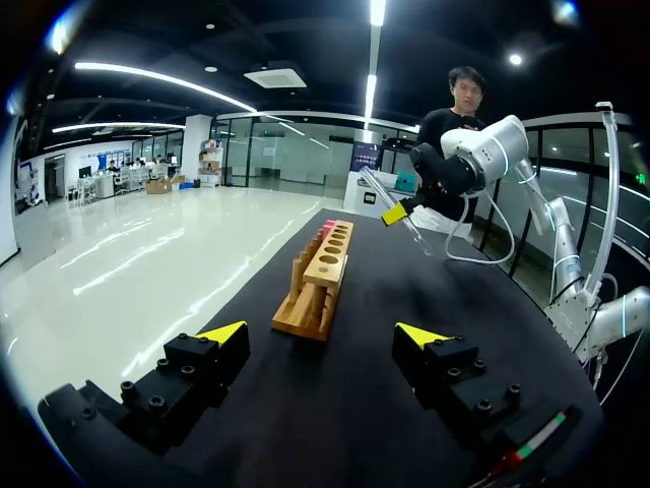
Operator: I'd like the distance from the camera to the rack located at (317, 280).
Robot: Around 218 mm
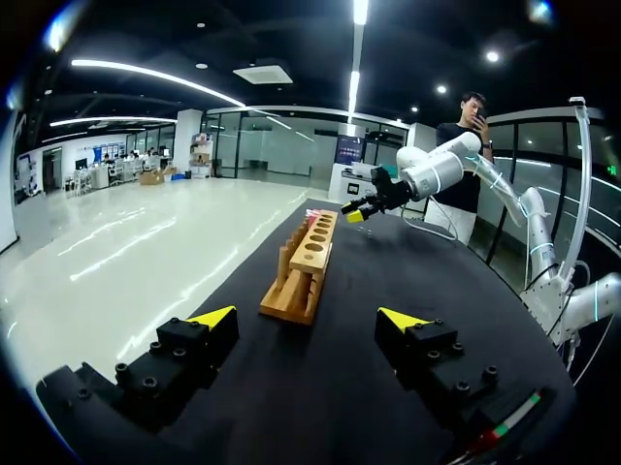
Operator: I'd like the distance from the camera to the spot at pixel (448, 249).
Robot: Around 588 mm
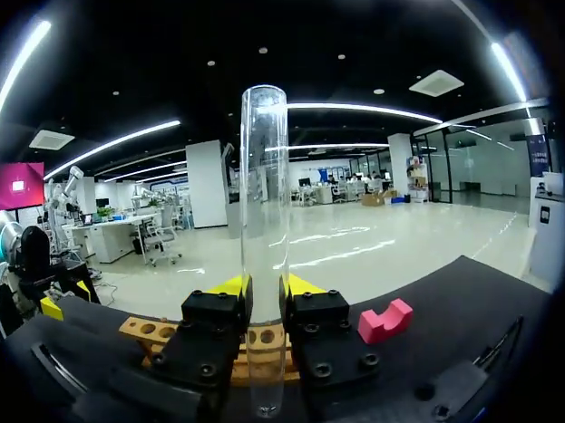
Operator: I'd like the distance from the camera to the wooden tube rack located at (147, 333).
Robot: Around 153 mm
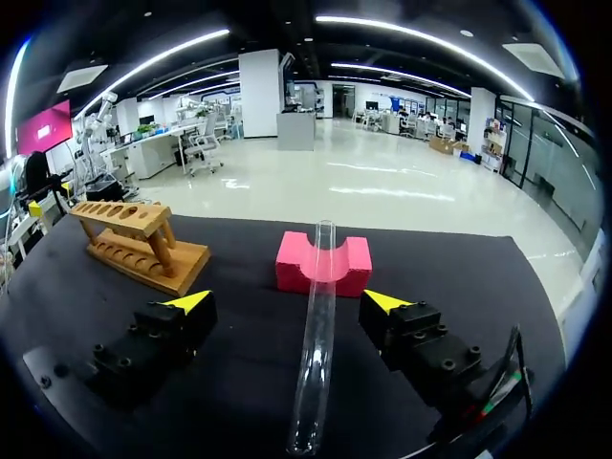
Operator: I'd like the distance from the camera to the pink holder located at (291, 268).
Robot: Around 162 mm
